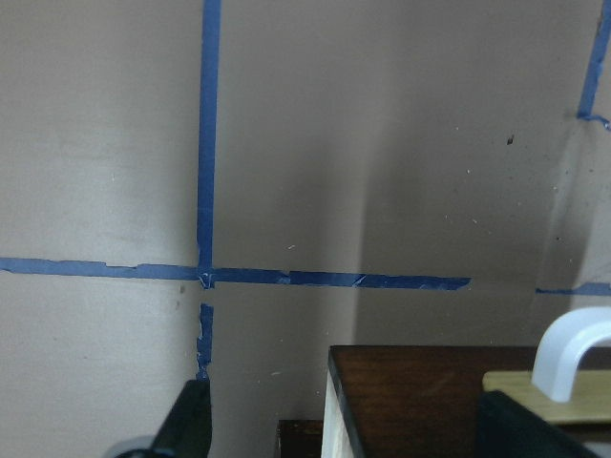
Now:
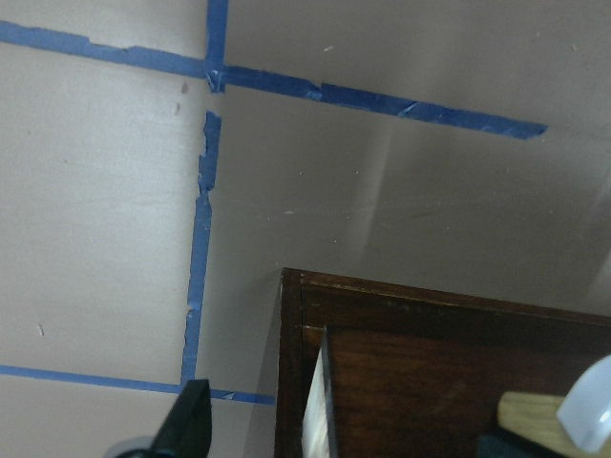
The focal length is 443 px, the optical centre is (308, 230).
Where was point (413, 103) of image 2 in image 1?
[363, 276]
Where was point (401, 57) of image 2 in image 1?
[347, 246]
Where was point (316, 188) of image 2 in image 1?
[296, 350]
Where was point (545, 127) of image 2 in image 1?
[469, 279]
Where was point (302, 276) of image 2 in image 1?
[295, 426]
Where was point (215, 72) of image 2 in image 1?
[205, 274]
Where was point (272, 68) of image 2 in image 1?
[250, 265]
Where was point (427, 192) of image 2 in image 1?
[387, 341]
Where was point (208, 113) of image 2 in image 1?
[202, 304]
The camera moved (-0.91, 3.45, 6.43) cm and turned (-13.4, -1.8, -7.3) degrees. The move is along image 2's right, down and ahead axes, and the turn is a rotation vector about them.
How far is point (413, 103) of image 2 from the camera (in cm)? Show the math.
Match in image 1: (363, 276)
Lens distortion: small
Corrected for the turn = (363, 276) rotated by (13.4, 1.8, 7.3) degrees = (378, 180)
Disparity in y = 180 − 103 = 77 px
Pixels from centre = 180 − 230 = -50 px
Depth = (focal length × move down − pixels from centre × move ahead) ÷ disparity = (443 × 3.45 − (-50) × 6.43) ÷ 77 = (1528.35 − (-321.5)) ÷ 77 = 1849.85 ÷ 77 = 24.0 cm
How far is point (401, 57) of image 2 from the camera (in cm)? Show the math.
Match in image 1: (347, 246)
Lens distortion: small
Corrected for the turn = (347, 246) rotated by (13.4, 1.8, 7.3) degrees = (366, 147)
Disparity in y = 147 − 57 = 90 px
Pixels from centre = 147 − 230 = -83 px
Depth = (focal length × move down − pixels from centre × move ahead) ÷ disparity = (443 × 3.45 − (-83) × 6.43) ÷ 90 = (1528.35 − (-533.69)) ÷ 90 = 2062.04 ÷ 90 = 22.9 cm
